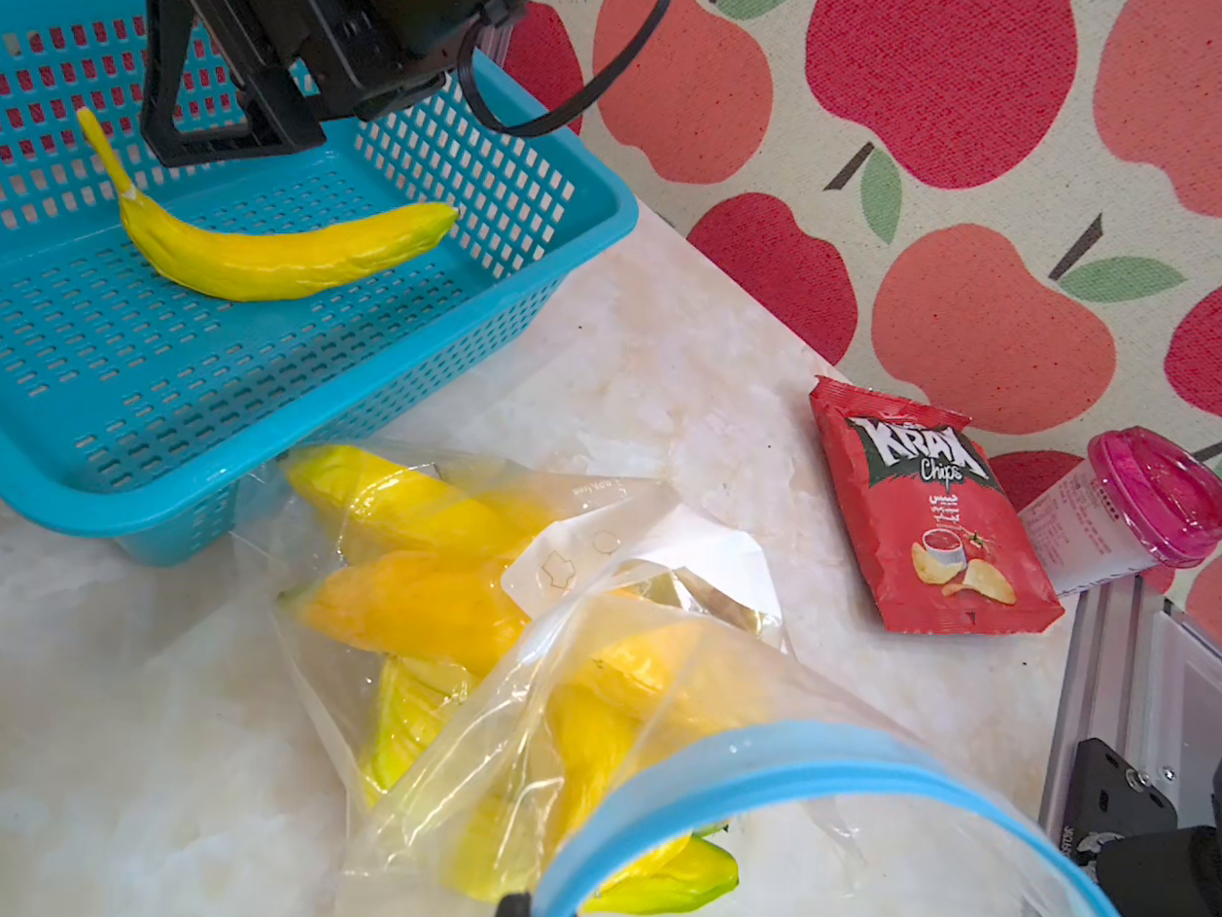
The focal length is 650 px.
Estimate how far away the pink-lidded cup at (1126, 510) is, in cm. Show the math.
Actual size ≈ 9.2 cm
Edge pixels: (1109, 431), (1140, 571)
Size in pixels = √((1140 − 1109)² + (571 − 431)²) = 143 px
Distance = focal length × actual size / size in pixels = 650 × 9.2 / 143 = 41.8 cm
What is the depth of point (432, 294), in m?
0.446
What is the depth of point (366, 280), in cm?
43.1
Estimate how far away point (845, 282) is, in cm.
59.2
